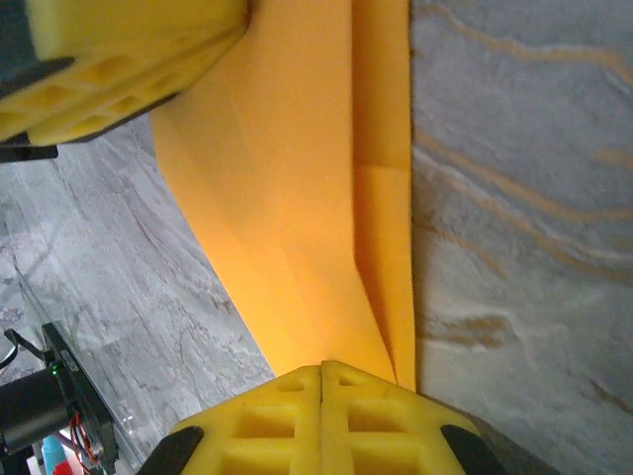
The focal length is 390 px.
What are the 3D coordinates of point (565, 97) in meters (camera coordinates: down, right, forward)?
(-0.018, 0.031, 0.048)

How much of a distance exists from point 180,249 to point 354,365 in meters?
0.085

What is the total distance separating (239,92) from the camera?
0.091 metres

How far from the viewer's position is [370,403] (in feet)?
0.234

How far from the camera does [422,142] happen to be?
0.064 meters

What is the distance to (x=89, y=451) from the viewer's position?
1.216 feet

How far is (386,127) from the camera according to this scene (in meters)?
0.066

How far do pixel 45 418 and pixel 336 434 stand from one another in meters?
0.411

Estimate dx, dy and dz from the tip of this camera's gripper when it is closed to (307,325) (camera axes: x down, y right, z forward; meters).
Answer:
(-0.014, -0.004, 0.001)

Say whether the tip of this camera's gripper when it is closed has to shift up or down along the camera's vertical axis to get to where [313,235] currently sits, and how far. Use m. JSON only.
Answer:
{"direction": "up", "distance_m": 0.036}

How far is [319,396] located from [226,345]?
0.068m

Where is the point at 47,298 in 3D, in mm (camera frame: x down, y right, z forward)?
(67, -299, 423)

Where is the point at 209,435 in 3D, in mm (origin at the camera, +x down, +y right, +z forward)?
(32, -17, 61)

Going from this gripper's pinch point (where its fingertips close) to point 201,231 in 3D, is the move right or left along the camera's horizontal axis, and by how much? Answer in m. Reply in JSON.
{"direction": "left", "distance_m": 0.039}

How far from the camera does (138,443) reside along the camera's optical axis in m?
0.267

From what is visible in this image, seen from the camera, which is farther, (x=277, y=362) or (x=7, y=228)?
(x=7, y=228)

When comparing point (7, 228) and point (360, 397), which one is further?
point (7, 228)

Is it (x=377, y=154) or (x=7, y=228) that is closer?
(x=377, y=154)

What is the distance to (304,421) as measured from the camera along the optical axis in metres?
0.066

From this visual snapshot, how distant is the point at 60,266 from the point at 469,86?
360 millimetres

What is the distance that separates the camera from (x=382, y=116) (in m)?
0.066

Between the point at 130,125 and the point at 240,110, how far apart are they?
0.078 meters

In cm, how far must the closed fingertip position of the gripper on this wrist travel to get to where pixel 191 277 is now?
7.0

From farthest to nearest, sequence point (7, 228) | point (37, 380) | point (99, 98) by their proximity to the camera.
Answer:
1. point (7, 228)
2. point (37, 380)
3. point (99, 98)

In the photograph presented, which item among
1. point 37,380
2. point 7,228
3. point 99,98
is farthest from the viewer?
point 7,228

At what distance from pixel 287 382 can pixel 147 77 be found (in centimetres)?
7.3

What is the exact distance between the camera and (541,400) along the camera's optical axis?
59 millimetres
